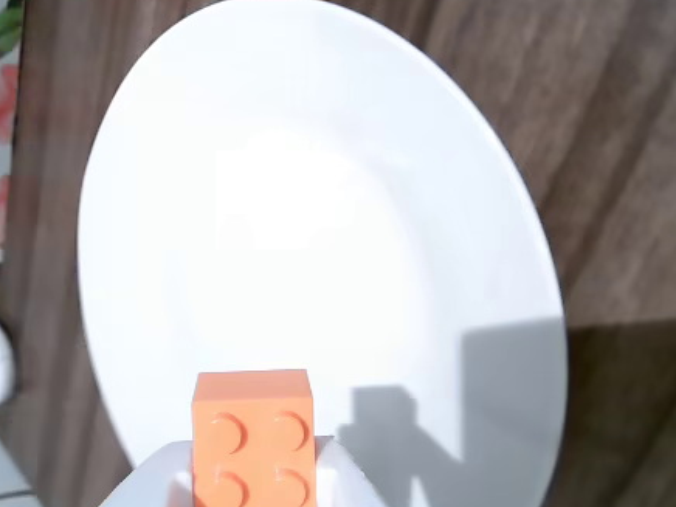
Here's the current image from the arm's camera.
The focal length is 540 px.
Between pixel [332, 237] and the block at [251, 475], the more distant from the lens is pixel [332, 237].
